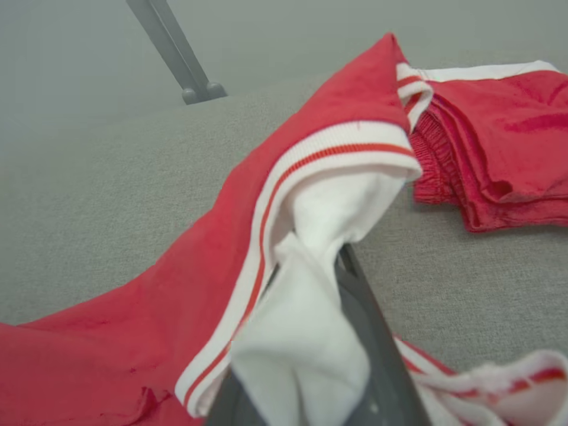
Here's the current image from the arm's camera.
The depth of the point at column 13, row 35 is 65 centimetres.
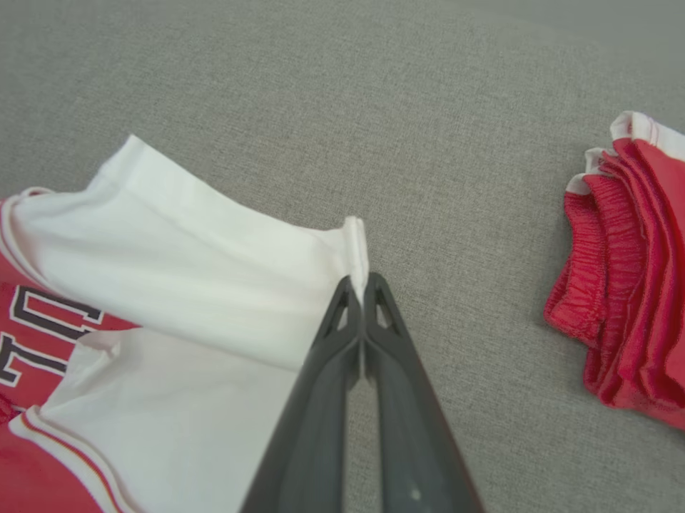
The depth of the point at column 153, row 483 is 17 centimetres.
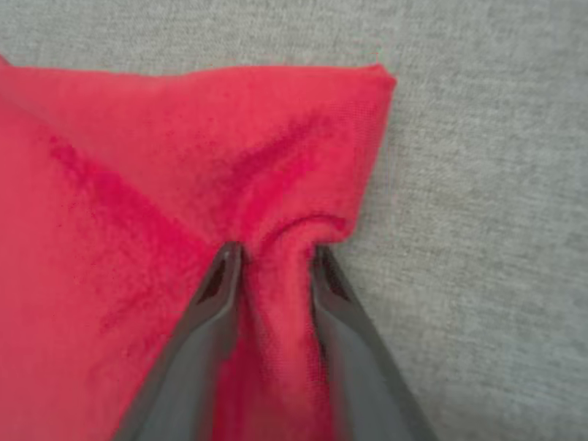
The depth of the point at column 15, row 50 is 14 centimetres.
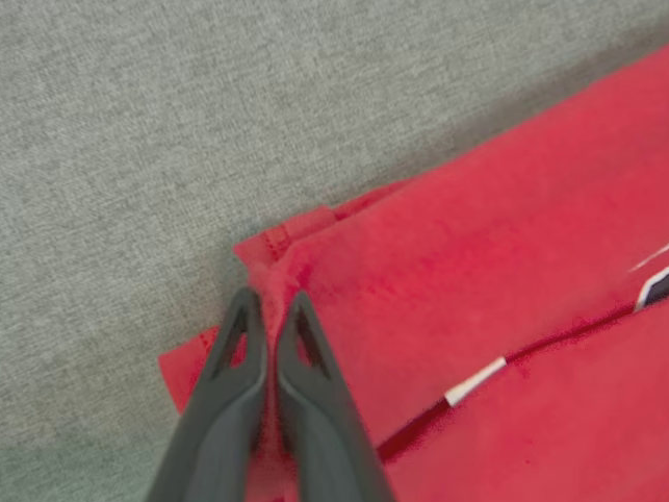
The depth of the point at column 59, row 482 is 13 centimetres.
